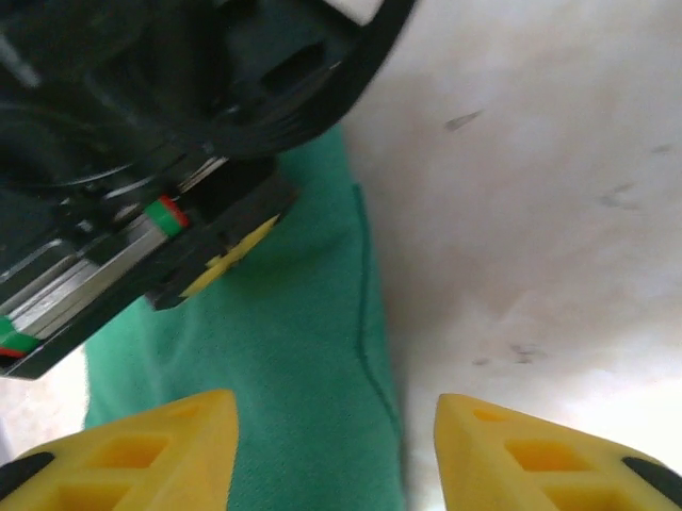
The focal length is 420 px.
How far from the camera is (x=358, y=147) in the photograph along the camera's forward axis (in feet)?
0.558

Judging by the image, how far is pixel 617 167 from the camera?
12.0 cm

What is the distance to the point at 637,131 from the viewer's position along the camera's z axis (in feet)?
0.382

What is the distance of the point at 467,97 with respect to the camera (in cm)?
14.3

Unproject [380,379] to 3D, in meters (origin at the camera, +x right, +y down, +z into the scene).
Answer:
(0.017, 0.044, 0.155)

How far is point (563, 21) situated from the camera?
0.406 feet

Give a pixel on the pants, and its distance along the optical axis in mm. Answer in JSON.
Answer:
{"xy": [276, 351], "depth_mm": 152}

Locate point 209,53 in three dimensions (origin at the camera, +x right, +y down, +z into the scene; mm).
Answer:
(-21, -35, 71)

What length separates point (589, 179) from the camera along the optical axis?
4.90 inches

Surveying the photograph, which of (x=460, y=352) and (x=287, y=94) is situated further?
(x=460, y=352)

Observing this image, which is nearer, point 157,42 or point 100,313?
point 157,42

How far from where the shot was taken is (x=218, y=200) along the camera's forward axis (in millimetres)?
93

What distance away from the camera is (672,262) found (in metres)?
0.115

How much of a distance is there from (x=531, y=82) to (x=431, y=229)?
0.057 metres

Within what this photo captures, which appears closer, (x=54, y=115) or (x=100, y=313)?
(x=54, y=115)

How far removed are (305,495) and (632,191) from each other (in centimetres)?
14.2

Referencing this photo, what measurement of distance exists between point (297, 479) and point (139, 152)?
122 mm
